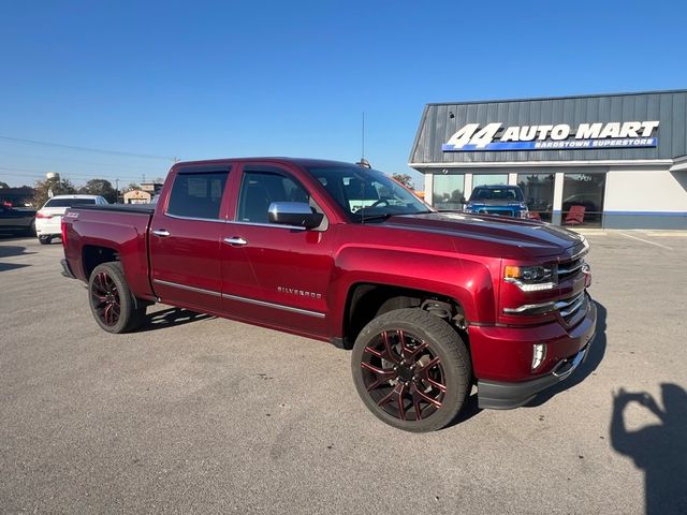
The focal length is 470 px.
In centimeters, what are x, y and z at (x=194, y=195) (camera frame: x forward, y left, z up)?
(461, 145, 60)

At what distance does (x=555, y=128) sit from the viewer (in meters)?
21.8

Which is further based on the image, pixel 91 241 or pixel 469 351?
pixel 91 241

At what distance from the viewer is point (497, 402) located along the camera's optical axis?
296cm

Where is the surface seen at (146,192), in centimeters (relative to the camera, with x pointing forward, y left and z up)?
(7088, 2962, 976)

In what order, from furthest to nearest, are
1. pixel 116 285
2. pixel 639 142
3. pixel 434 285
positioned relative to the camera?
pixel 639 142 > pixel 116 285 > pixel 434 285

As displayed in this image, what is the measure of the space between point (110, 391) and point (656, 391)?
14.5ft

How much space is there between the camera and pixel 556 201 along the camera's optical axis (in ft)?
72.9

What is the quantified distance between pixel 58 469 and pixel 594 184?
23905 millimetres

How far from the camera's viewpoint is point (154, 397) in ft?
12.2

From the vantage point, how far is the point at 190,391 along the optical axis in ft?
12.6

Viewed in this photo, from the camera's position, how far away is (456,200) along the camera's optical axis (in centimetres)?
2323

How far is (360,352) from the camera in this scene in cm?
339

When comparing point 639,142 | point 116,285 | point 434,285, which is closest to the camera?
point 434,285

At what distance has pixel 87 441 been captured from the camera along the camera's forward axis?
120 inches

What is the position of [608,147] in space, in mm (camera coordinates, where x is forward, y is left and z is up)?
(21094, -11841, 4924)

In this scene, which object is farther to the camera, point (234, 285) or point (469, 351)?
point (234, 285)

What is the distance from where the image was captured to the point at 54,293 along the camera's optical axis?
24.8ft

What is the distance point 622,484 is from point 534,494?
1.71 ft

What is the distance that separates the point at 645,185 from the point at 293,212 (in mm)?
22896

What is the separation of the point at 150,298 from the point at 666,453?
4.57m

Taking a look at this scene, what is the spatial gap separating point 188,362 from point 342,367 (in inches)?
57.8

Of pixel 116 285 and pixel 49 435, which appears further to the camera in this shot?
pixel 116 285
